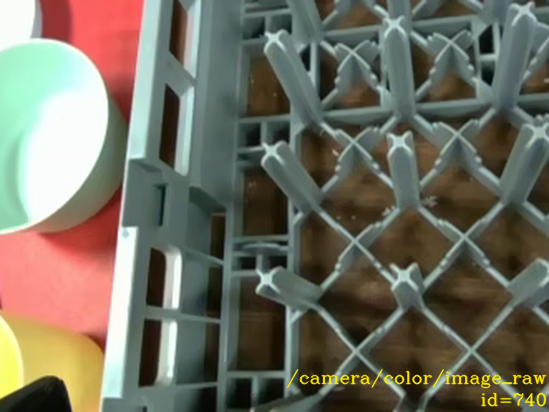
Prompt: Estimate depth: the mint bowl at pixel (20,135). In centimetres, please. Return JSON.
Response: {"answer_cm": 37.1}

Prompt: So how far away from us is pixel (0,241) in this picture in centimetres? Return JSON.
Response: {"answer_cm": 36.0}

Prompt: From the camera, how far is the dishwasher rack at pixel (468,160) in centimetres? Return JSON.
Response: {"answer_cm": 27.5}

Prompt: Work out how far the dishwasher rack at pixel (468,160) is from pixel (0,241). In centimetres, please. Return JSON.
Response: {"answer_cm": 29.2}

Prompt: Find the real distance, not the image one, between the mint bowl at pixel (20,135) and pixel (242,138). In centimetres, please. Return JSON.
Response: {"answer_cm": 15.6}

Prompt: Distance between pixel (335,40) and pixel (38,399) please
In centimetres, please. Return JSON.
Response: {"answer_cm": 27.6}

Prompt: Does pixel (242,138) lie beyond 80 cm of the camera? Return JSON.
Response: {"answer": false}

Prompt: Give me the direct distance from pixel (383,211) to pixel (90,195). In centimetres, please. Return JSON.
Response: {"answer_cm": 16.2}

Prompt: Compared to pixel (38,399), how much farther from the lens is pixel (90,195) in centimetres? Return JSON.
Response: {"answer_cm": 22.0}

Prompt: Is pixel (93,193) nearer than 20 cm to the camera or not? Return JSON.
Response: {"answer": false}

